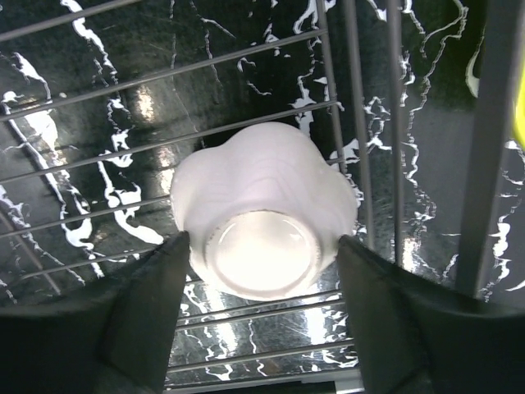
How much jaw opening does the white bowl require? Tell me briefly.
About 77 mm across.

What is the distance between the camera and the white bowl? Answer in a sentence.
Its depth is about 126 mm.

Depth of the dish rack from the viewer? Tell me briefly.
About 177 mm.

